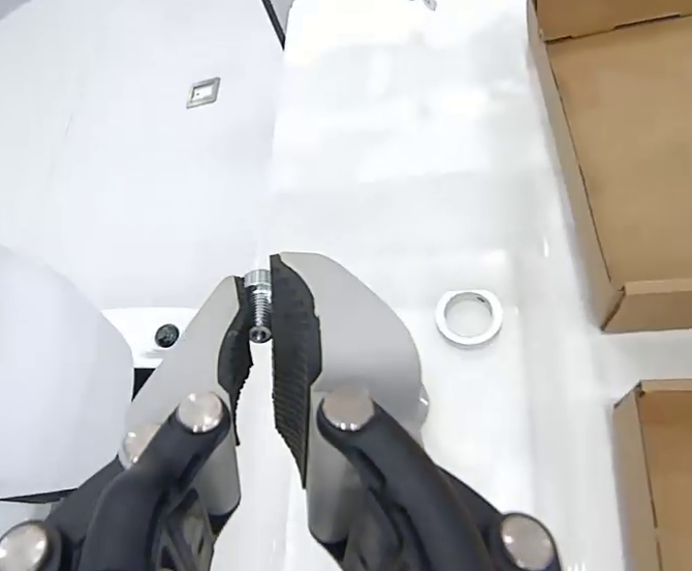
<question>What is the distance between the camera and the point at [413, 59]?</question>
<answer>Depth: 0.547 m.</answer>
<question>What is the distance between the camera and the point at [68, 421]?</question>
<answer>Depth: 0.367 m.</answer>
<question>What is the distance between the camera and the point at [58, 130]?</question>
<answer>Depth: 1.763 m.</answer>
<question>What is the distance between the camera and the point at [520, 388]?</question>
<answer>Depth: 0.371 m.</answer>
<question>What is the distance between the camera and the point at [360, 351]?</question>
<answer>Depth: 0.101 m.</answer>
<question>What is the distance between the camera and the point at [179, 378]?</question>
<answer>Depth: 0.094 m.</answer>
